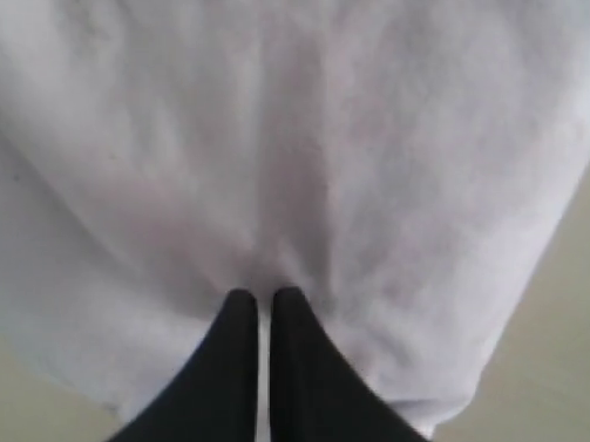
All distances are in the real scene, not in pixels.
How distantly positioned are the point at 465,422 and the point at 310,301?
63 millimetres

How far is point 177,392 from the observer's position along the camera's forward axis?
8.0cm

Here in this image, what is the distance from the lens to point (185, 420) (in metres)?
0.073

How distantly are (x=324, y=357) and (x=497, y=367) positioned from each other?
0.084 m

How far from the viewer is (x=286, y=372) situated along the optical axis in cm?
8.8

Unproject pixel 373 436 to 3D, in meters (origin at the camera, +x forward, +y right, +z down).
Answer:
(0.072, 0.009, 0.025)

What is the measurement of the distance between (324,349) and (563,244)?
3.18 inches

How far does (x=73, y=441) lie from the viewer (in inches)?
7.96

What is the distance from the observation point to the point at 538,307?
0.495ft

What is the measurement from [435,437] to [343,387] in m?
0.096

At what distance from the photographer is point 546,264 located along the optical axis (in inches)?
5.81

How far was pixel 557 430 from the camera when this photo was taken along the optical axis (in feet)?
0.517

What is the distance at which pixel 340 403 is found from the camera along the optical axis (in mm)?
79

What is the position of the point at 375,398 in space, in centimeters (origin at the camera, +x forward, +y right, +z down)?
(8.2, 1.1, 2.4)

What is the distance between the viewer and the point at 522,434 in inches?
6.31

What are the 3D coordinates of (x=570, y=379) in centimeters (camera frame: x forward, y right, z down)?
(15.3, 6.9, 3.9)

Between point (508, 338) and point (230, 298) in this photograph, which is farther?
point (508, 338)

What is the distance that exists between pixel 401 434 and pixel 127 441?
1.27 inches

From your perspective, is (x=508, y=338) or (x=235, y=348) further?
(x=508, y=338)
